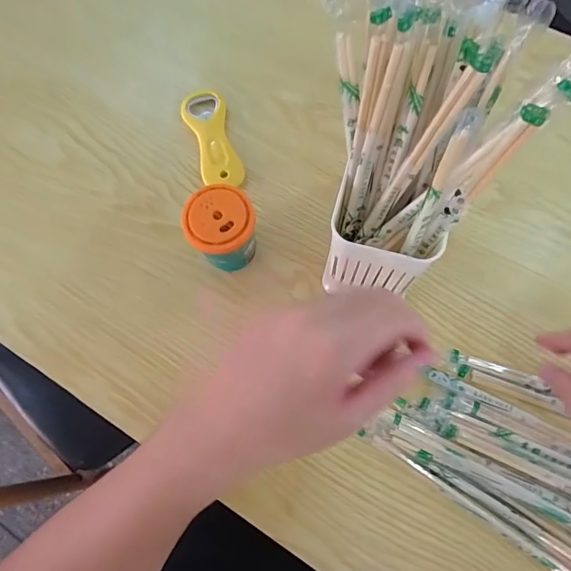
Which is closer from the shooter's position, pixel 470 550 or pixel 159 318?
pixel 470 550

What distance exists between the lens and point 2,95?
1.747ft

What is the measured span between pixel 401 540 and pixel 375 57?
13.50 inches

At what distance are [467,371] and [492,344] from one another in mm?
37

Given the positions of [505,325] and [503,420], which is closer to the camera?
[503,420]

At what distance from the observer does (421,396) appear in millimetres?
371

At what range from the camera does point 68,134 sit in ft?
1.516

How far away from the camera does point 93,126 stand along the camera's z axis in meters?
0.465

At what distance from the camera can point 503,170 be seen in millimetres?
428

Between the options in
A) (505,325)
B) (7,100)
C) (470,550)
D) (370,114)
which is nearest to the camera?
(370,114)

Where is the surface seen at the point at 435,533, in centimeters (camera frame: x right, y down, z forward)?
(11.8, 19.5, 34.0)

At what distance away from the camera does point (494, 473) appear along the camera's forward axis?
333mm

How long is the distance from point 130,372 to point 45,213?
0.186 meters

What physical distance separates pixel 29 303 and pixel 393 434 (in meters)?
0.348

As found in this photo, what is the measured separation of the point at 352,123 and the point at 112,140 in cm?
29.9

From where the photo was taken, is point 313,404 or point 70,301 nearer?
point 313,404

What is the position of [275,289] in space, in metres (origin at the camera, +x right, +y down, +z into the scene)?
(-0.009, 0.004, 0.404)

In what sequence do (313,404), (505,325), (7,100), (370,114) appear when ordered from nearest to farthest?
(313,404)
(370,114)
(505,325)
(7,100)

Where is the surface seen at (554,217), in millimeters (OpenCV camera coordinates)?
(263, -67, 425)

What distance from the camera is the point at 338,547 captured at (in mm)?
343

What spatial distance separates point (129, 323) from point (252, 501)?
193mm

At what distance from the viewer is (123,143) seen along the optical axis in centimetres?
46.1

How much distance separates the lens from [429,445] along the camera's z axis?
0.344 metres
